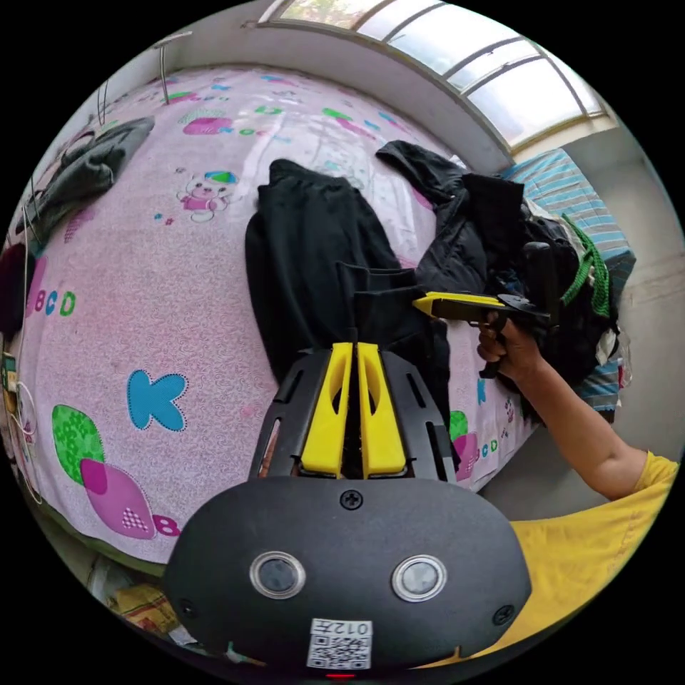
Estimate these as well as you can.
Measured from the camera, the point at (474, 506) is 1.6 inches away.
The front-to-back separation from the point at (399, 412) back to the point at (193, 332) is 4.7 inches.
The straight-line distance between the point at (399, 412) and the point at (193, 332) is 9.4 inches.
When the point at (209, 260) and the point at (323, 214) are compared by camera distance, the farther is the point at (323, 214).
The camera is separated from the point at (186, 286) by 7.7 inches.
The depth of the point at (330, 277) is 10.2 inches.
